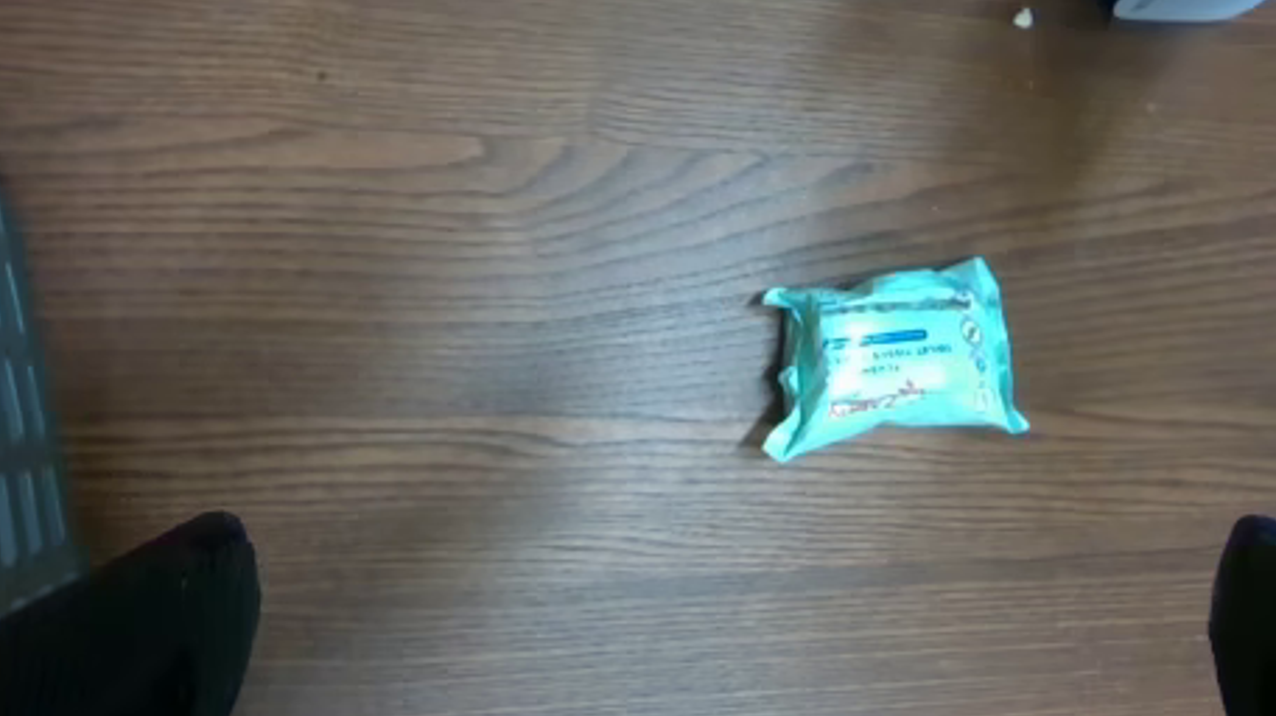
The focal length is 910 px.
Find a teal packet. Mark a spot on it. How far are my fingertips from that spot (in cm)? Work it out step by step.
Where the fingertips would meet: pixel (712, 567), depth ≈ 9.5 cm
Teal packet: pixel (899, 359), depth ≈ 39.3 cm
Forward = object depth − fingertip depth = 39.3 − 9.5 = 29.8 cm
Right of the fingertips ≈ 7.8 cm
Down from the fingertips ≈ 1.5 cm
Total distance = √(forward² + right² + down²) = √(29.8² + 7.8² + 1.5²) = 30.8 cm
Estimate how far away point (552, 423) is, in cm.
39.8
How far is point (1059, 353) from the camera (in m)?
0.461
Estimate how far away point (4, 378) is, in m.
0.302
